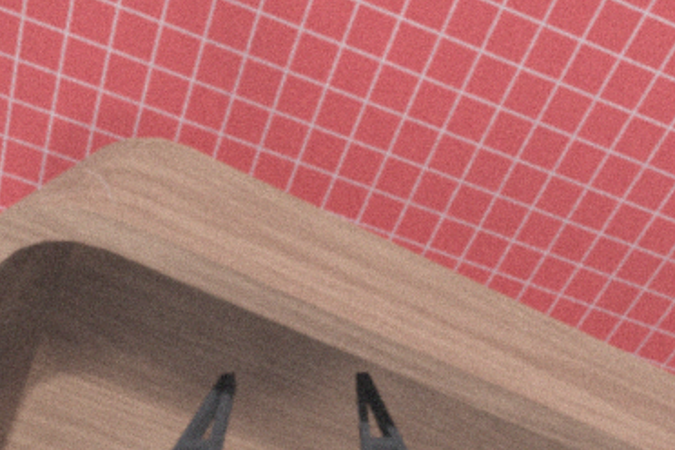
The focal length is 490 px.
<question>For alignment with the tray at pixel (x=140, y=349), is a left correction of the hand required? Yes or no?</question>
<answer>yes</answer>
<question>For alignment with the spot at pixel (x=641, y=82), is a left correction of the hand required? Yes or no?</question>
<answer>no</answer>
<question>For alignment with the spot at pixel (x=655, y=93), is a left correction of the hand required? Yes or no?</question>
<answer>no</answer>
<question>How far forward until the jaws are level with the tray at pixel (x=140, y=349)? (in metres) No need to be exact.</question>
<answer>0.01 m</answer>
